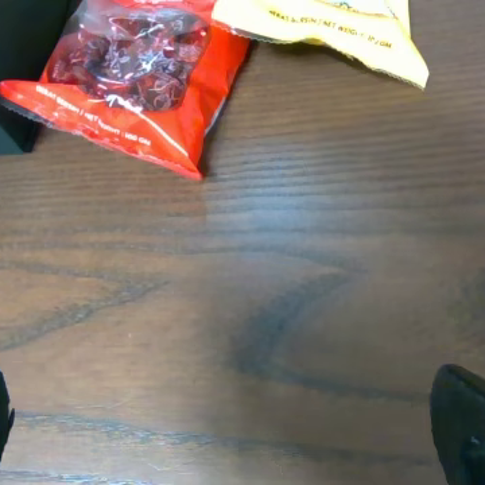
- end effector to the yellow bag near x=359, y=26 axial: 16 cm
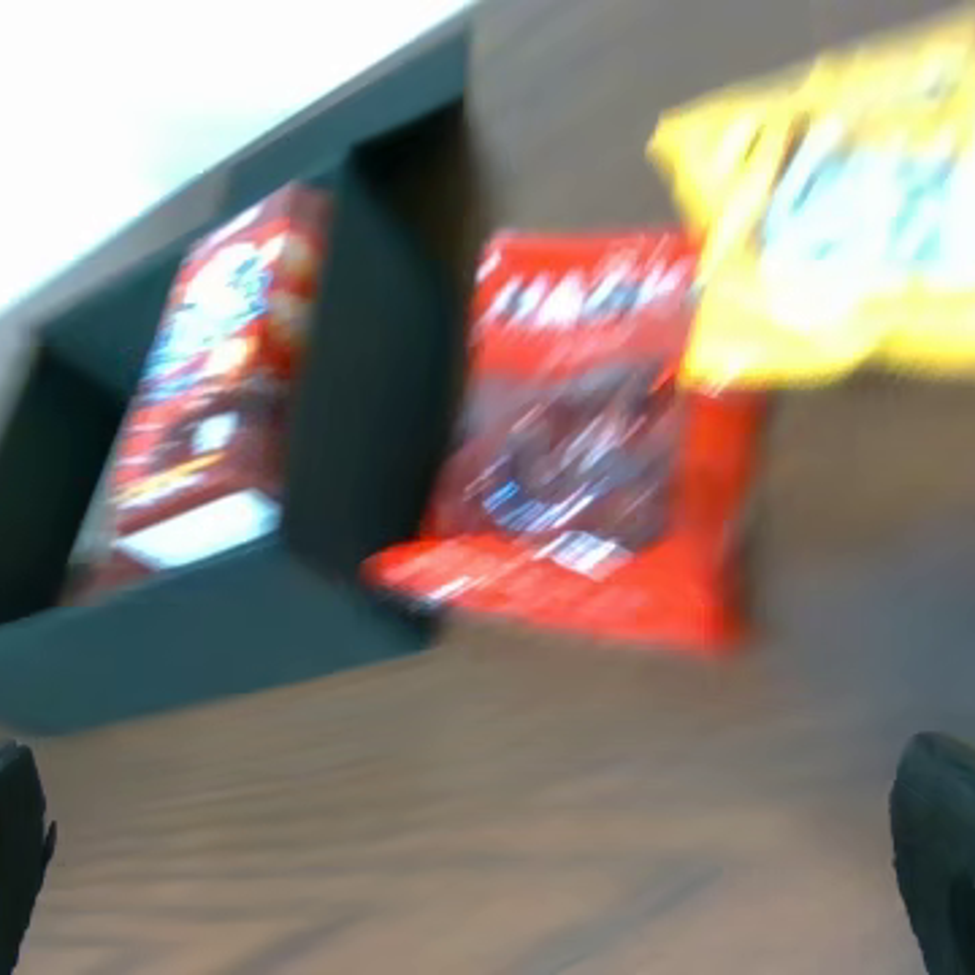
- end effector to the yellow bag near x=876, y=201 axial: 19 cm
